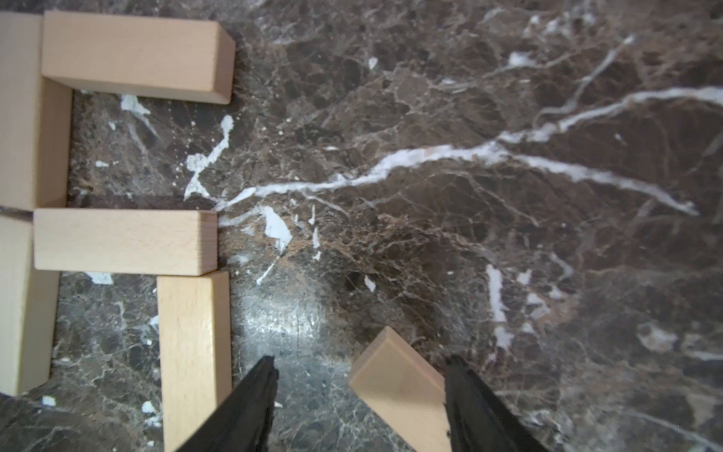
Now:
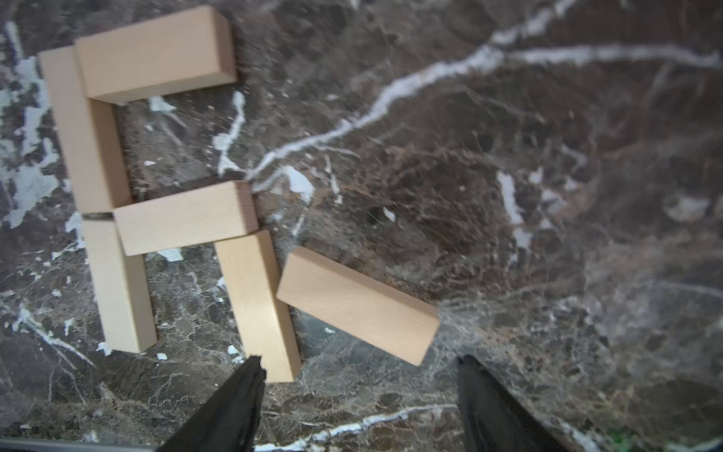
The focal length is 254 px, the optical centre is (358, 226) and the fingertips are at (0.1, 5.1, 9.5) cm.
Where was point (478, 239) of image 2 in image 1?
[459, 330]
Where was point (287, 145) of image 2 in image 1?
[271, 184]
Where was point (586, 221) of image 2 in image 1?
[566, 332]
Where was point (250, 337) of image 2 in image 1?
[175, 396]
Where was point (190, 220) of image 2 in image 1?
[133, 243]
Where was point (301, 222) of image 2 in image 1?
[269, 271]
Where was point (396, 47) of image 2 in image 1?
[406, 117]
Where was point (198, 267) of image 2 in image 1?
[130, 298]
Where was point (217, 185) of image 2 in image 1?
[178, 211]
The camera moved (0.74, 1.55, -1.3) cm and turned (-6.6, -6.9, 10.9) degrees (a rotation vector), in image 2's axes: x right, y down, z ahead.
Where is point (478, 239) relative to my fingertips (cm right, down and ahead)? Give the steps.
Same point in image 1: (459, 330)
Lens distortion: small, but non-square pixels can throw off triangulation
Estimated depth ≈ 13.5 cm
Right of the camera = (x − centre x) × depth / focal length = (478 − 358) × 13.5 / 254 = 6.4 cm
Down from the camera = (y − centre y) × depth / focal length = (239 − 226) × 13.5 / 254 = 0.7 cm
Offset = (right, down, depth) − fingertips = (6.4, 0.7, 13.5) − (0.1, 5.1, 9.5) = (6.3, -4.4, 4.0) cm
If I closed now, would that point be between the fingertips? no
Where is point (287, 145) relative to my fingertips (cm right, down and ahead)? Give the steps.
Same point in image 1: (271, 184)
Lens distortion: small, but non-square pixels can throw off triangulation
Estimated depth ≈ 14.5 cm
Right of the camera ≈ -4.1 cm
Down from the camera ≈ -4.3 cm
Offset = (right, down, depth) − fingertips = (-4.1, -4.3, 14.5) − (0.1, 5.1, 9.5) = (-4.2, -9.4, 5.0) cm
If I closed now, would that point be between the fingertips? no
